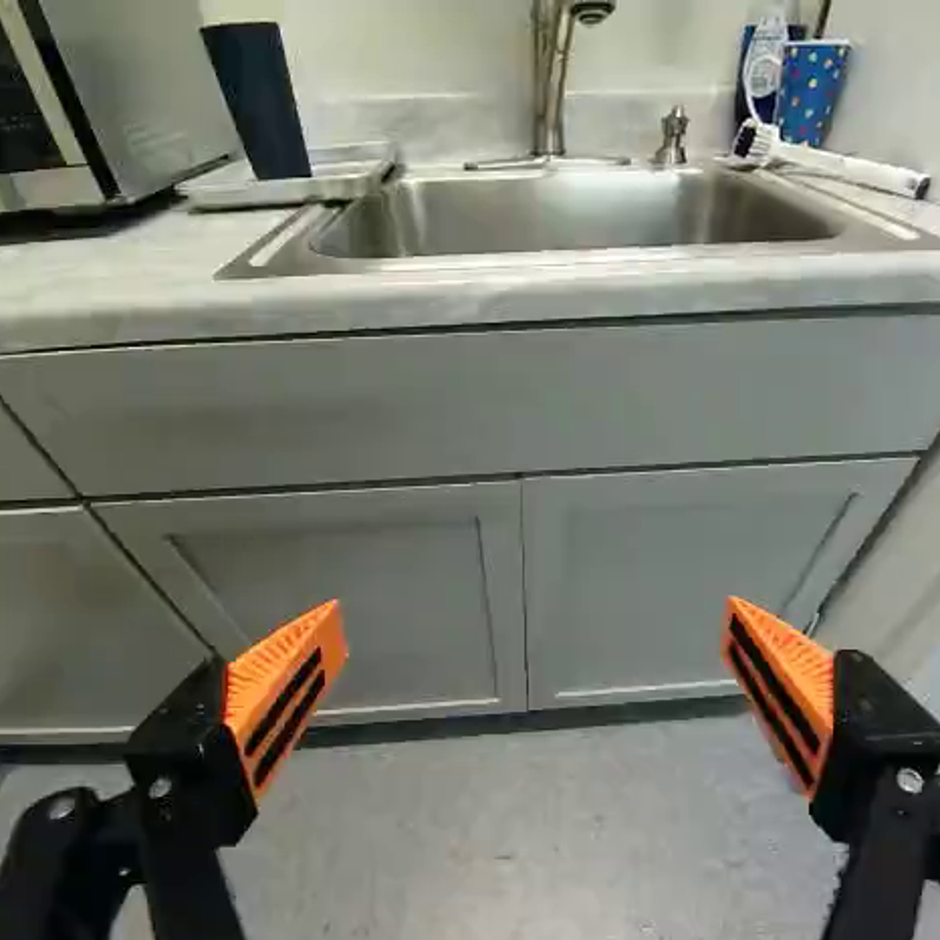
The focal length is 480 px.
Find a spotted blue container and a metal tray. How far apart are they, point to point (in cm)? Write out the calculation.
Spotted blue container: at (813, 81), depth ≈ 68.7 cm
Metal tray: at (243, 190), depth ≈ 56.3 cm
Offset in the image plane ≈ 79.3 cm
Depth offset = 68.7 - 56.3 = 12.4 cm
Distance = √(offset in the image plane² + depth offset²) = √(79.3² + 12.4²) = 80.3 cm
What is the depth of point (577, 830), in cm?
81.6
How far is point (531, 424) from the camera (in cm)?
48.0
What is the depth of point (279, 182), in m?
0.565
